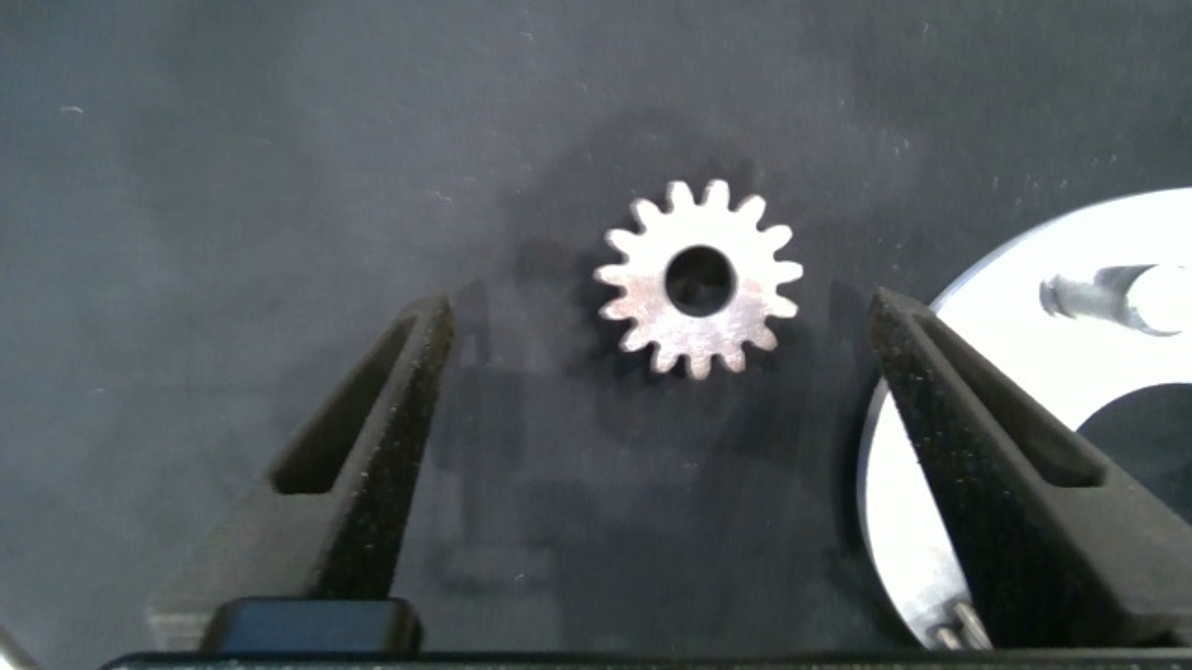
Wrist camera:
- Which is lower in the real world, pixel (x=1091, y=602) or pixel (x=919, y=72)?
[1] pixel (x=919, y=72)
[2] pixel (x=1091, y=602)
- 1
